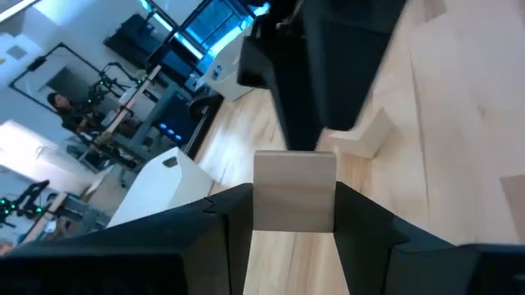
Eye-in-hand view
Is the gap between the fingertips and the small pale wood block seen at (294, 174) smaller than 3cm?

yes

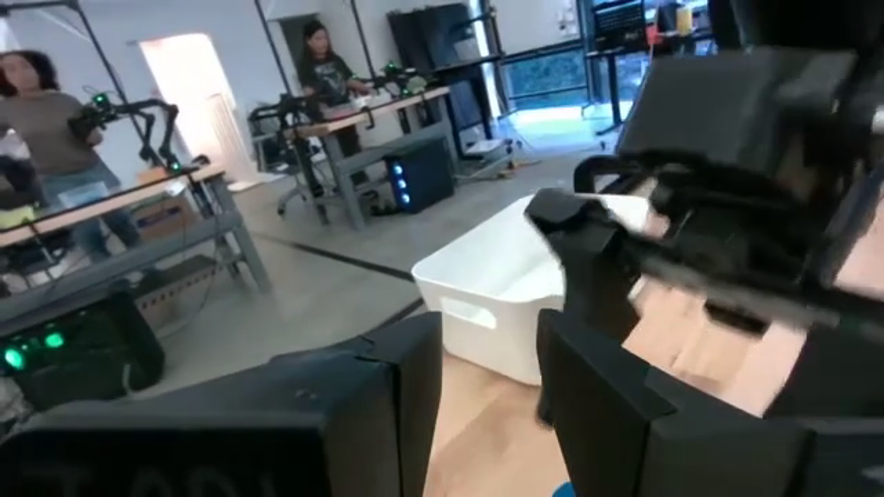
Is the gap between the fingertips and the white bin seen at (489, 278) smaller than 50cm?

yes

